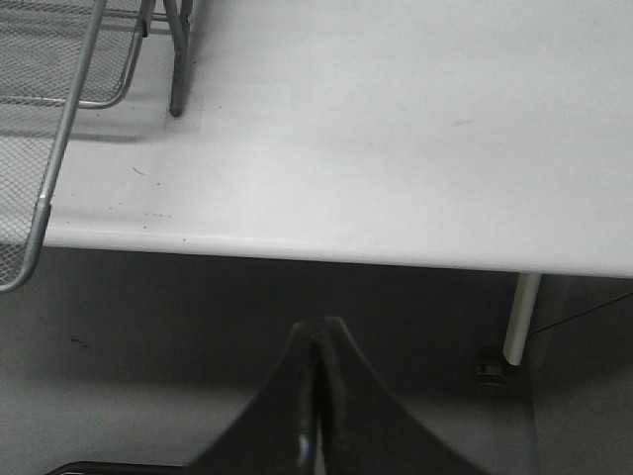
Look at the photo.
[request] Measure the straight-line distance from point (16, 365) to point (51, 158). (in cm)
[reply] about 94.1 centimeters
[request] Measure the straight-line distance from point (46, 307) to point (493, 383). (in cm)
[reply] about 93.7 centimeters
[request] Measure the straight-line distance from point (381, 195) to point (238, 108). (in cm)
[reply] about 14.4 centimeters
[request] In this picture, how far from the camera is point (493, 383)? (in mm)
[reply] about 988 millimeters
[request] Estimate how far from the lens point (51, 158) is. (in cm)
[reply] about 25.5 centimeters
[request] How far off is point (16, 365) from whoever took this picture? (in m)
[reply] about 1.004 meters
